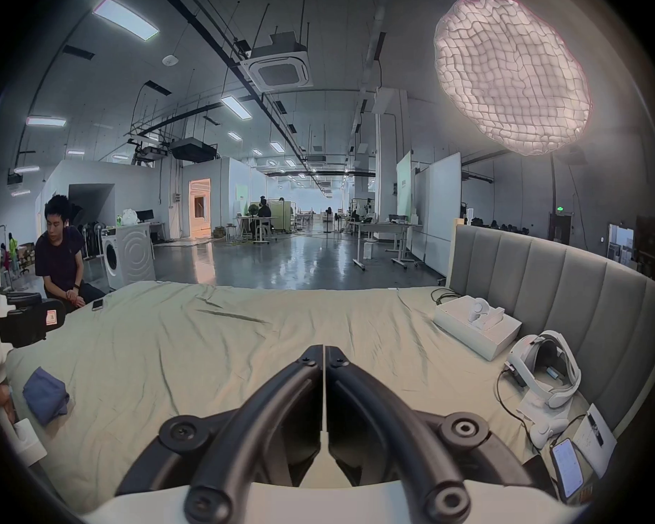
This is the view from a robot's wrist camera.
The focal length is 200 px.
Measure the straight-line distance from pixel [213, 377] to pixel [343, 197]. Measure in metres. About 7.19 m.
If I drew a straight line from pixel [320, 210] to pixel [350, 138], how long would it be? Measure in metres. About 3.18 m.
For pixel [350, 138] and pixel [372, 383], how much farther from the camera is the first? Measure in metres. About 6.78 m.
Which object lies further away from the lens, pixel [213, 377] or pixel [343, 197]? Pixel [343, 197].
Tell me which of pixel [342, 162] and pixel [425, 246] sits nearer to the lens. Pixel [425, 246].
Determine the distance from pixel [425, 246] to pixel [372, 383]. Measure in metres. About 3.85 m.
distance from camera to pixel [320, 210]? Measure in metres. About 7.06 m.
